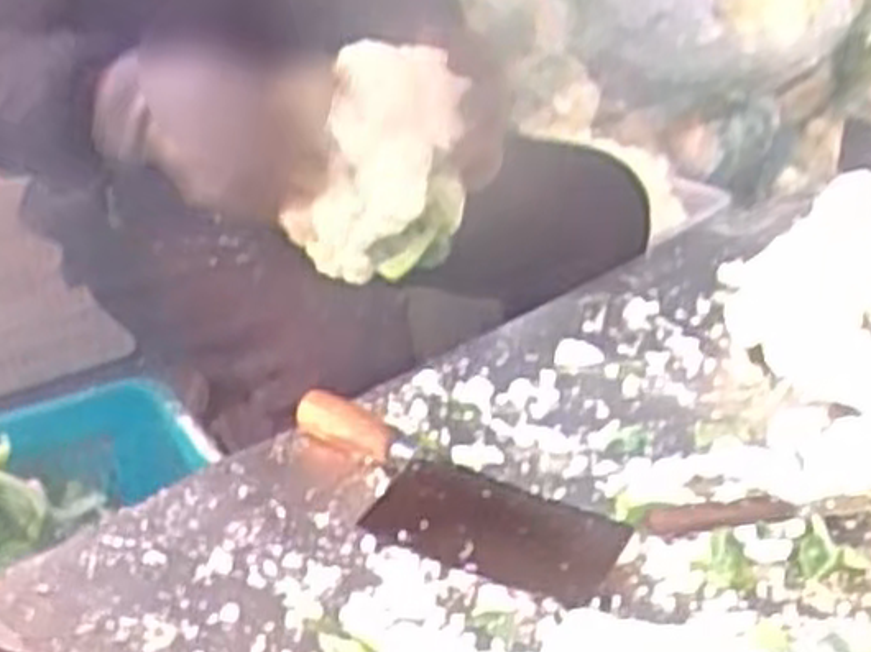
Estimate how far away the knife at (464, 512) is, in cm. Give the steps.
Edge pixels: (295, 425), (616, 568)
True size across the view: about 24.1 cm
Size in the image = sqrt((616 - 295)^2 + (568 - 425)^2) = 351 px
Focal length: about 1240 px
Distance = focal length * true size / size in the image = 1240 * 24.1 / 351 = 85.1 cm
